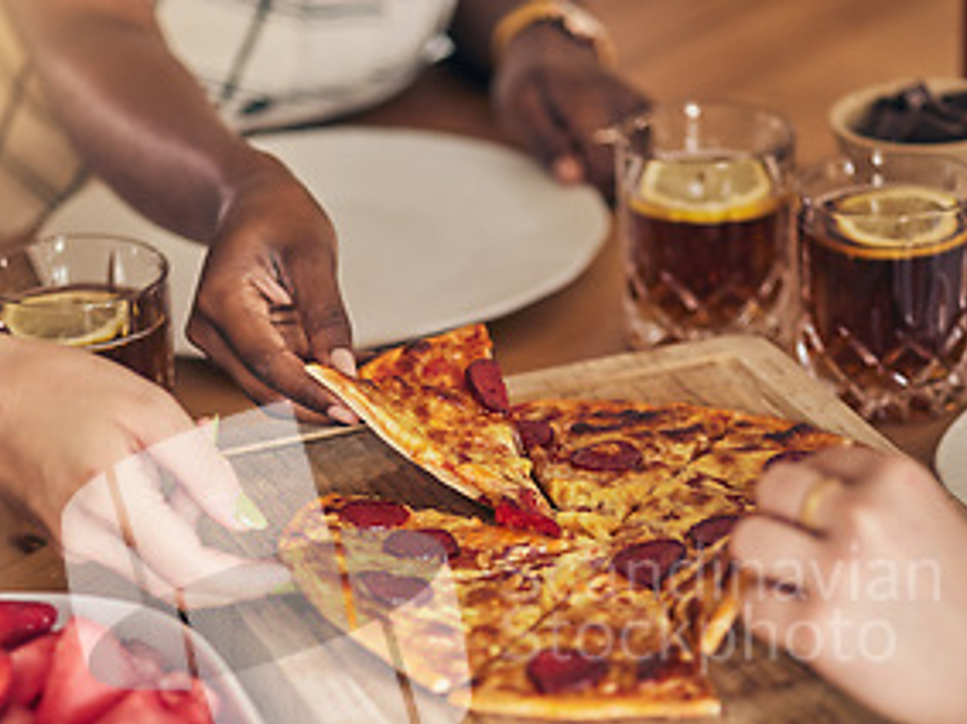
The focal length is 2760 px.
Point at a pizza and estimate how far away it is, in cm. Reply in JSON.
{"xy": [541, 544], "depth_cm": 116.8}
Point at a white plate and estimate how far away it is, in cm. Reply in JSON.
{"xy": [401, 230], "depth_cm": 150.8}
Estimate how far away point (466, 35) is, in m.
1.740
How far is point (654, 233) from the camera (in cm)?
135.9
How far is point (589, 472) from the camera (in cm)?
121.3
